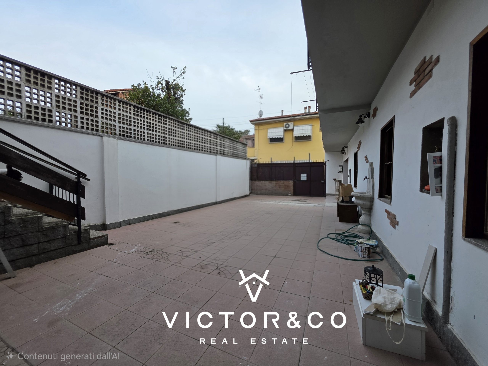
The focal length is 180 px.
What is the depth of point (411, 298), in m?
1.337
